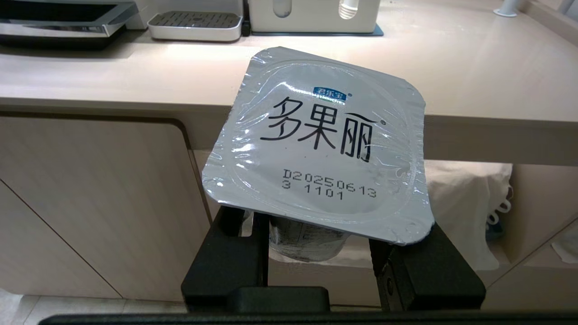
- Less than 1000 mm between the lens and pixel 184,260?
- Yep
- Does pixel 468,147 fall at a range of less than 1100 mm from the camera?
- Yep
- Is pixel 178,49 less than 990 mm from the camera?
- Yep
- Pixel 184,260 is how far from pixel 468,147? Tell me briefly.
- ~731 mm
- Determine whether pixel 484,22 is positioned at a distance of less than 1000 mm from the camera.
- Yep
